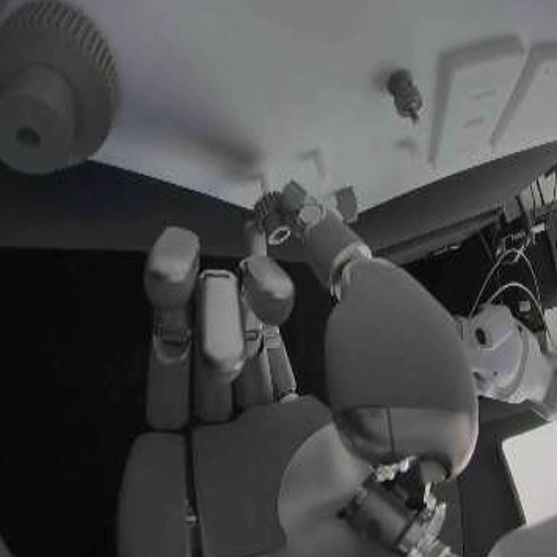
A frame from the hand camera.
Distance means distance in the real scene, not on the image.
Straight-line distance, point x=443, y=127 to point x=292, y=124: 104 mm.
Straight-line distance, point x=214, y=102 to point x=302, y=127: 50 mm.
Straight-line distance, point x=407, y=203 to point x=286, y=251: 205 mm.
